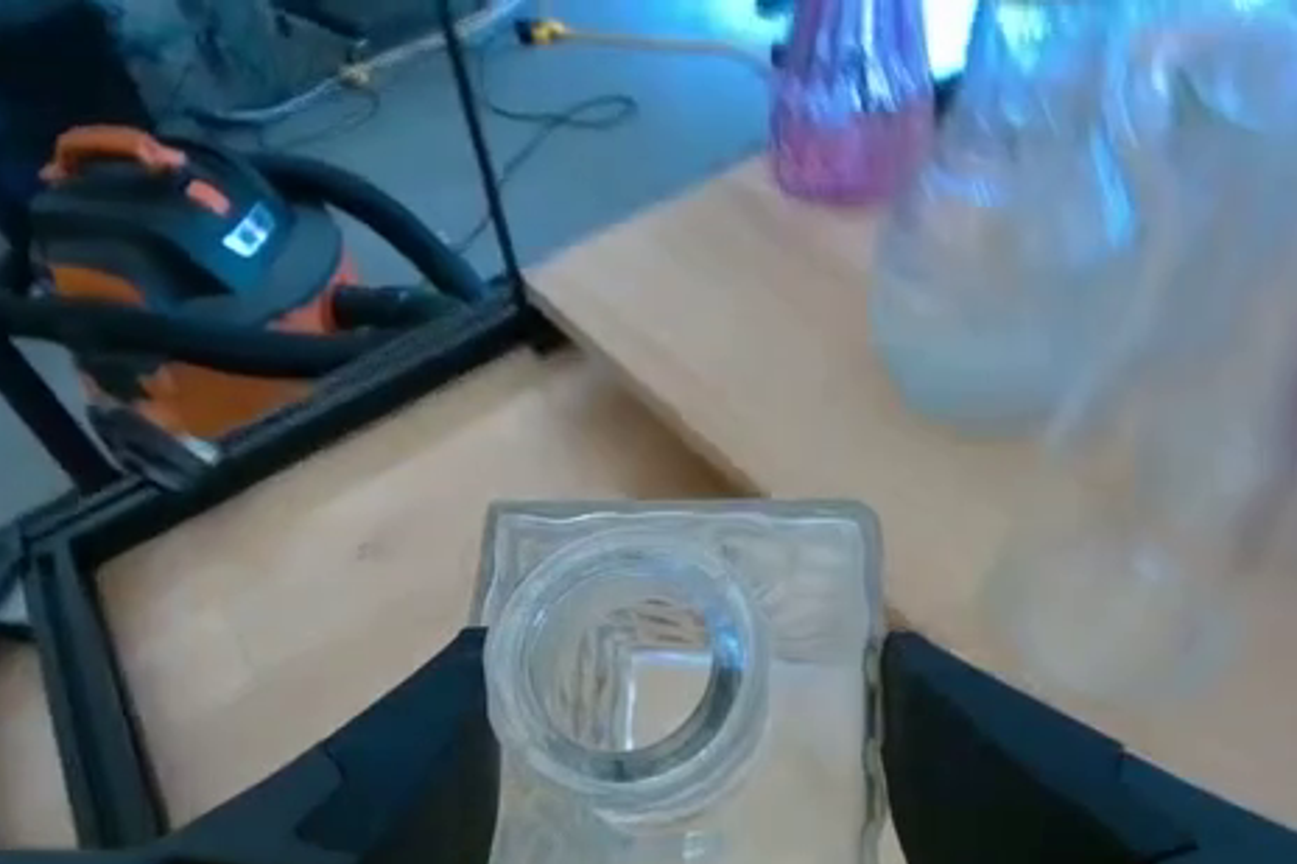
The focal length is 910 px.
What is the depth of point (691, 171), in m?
2.08
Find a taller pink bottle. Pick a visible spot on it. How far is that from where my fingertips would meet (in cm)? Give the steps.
Where the fingertips would meet: pixel (685, 670), depth ~ 11.0 cm
Taller pink bottle: pixel (856, 85), depth ~ 35.8 cm
Ahead = object depth - fingertip depth = 35.8 - 11.0 = 24.8 cm
Right of the fingertips ~ 9.2 cm
Down from the fingertips ~ -18.9 cm
Distance = sqrt(ahead**2 + right**2 + down**2) = sqrt(24.8**2 + 9.2**2 + (-18.9)**2) = 32.5 cm
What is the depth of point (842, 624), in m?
0.11
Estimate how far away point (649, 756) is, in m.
0.10
